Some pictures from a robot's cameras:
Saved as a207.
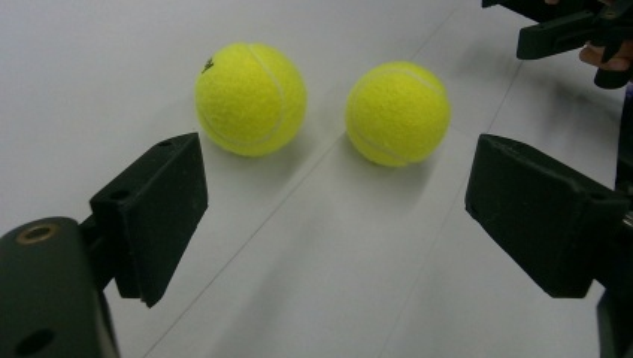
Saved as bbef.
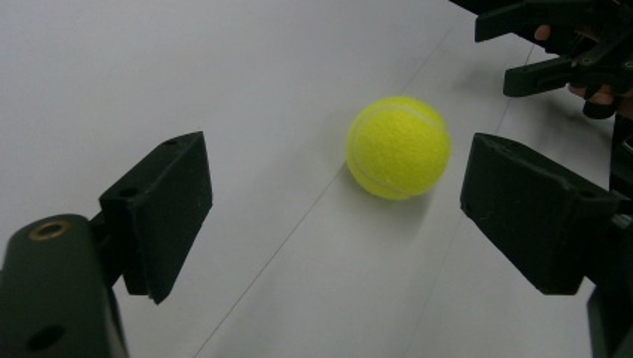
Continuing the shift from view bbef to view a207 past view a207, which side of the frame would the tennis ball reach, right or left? Left
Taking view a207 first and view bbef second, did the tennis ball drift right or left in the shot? Right
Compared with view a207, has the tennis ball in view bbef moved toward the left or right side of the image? Right
